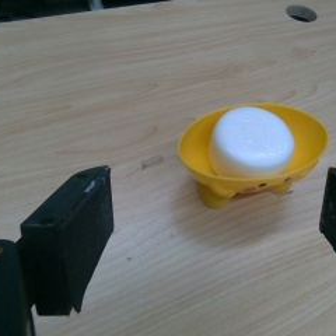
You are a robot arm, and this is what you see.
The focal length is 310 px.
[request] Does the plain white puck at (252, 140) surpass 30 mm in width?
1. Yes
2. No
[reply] 1
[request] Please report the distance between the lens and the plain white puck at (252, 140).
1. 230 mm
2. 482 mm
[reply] 1
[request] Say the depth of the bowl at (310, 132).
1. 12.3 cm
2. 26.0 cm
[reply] 2
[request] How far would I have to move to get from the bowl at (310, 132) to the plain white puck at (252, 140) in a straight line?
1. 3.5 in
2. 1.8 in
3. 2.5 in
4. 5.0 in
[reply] 3
